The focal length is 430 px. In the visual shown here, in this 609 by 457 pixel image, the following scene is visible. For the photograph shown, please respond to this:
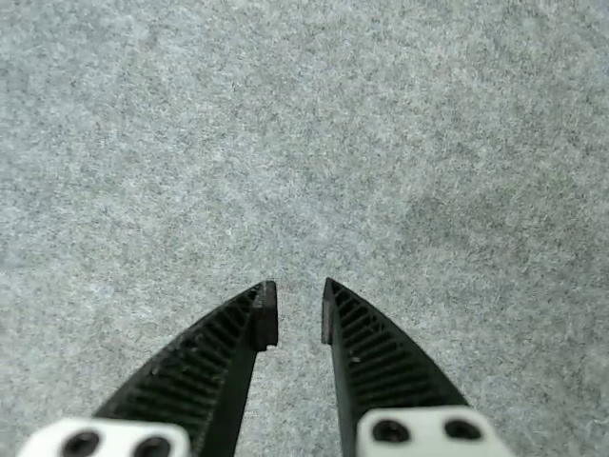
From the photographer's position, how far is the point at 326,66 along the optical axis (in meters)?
0.228

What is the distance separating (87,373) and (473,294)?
0.216m

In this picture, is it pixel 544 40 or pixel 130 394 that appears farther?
pixel 544 40

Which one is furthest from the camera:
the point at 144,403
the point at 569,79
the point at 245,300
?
the point at 569,79

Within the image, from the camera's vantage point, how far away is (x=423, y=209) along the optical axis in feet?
0.733

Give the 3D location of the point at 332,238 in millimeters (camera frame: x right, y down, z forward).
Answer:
(21, 8, 230)

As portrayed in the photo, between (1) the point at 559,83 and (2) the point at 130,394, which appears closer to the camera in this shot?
(2) the point at 130,394

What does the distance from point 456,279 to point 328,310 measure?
0.126 metres

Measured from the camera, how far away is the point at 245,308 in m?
0.119

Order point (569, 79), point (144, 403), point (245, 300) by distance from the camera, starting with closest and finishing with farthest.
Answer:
point (144, 403) → point (245, 300) → point (569, 79)

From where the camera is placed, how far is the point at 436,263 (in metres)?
0.224

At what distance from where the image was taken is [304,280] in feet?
0.764

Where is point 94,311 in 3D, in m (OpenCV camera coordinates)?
(-0.111, 0.049, 0.244)

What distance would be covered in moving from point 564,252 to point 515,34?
0.360 feet

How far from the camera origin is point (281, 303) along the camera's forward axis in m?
0.236

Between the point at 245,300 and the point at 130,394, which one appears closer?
the point at 130,394

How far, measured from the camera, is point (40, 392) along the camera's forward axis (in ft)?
0.815

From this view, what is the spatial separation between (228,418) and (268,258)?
144 millimetres

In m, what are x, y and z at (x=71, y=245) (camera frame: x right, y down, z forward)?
(-0.124, 0.012, 0.244)

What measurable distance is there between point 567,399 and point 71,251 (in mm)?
276

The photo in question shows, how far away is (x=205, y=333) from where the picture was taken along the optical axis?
0.347 ft

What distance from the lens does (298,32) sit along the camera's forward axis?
0.229 meters

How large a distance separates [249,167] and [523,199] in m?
0.140
